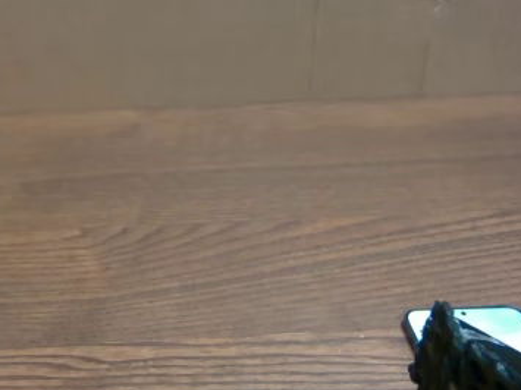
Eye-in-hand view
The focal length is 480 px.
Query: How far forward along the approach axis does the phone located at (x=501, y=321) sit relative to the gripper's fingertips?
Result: 15.0 centimeters
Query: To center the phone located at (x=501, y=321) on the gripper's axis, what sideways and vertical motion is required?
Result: 18.6 centimeters to the right, 14.1 centimeters down
